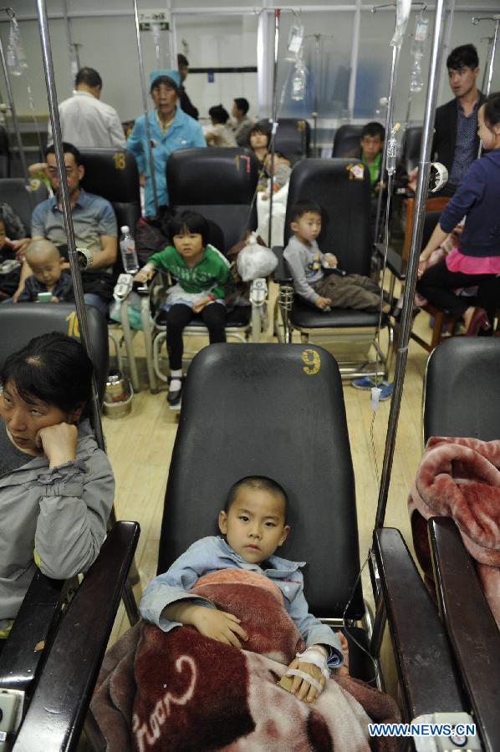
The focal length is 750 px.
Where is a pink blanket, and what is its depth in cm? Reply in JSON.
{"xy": [230, 687], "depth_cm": 135.9}
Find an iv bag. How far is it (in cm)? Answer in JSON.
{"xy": [15, 50], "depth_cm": 309.4}
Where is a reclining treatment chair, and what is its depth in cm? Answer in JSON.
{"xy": [311, 490], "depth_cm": 167.4}
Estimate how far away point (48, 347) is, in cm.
153.5
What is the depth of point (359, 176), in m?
2.765
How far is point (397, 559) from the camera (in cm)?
147.8
